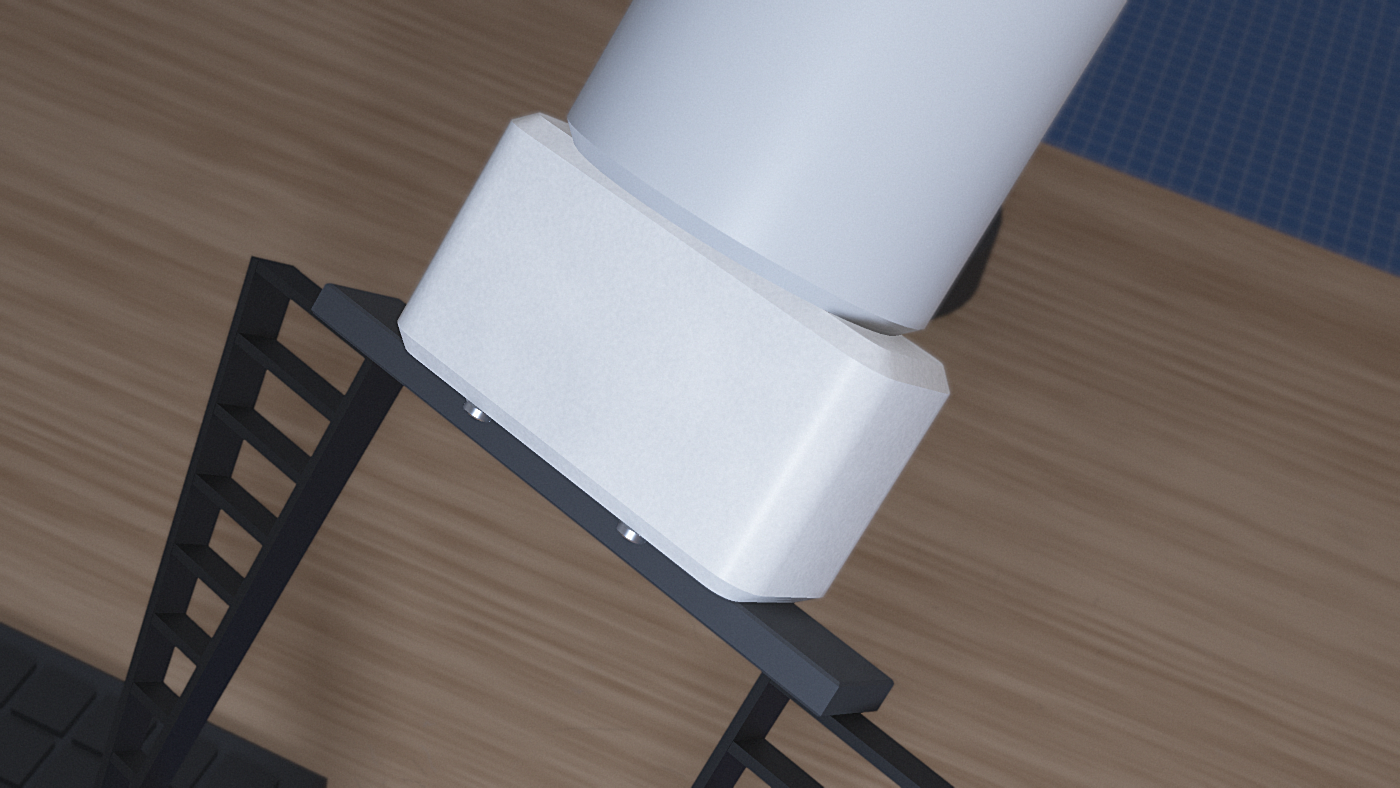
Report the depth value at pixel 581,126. 31.5 centimetres
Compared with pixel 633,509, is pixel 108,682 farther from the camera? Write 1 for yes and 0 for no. 1
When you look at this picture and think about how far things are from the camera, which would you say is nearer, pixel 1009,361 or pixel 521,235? pixel 521,235
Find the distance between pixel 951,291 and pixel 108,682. 32.7 centimetres
